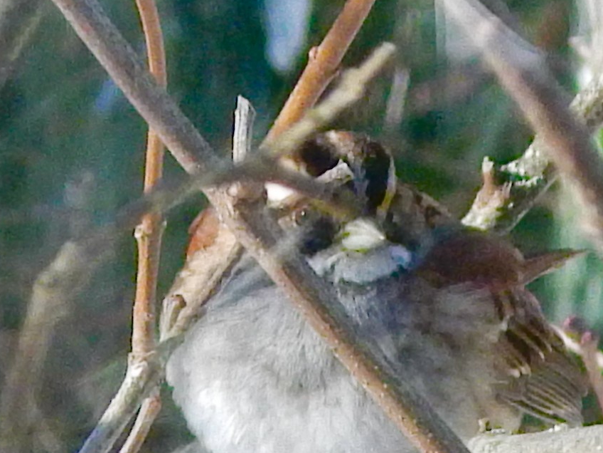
camera to the sparrow distance pls About 45.1 cm from the camera.
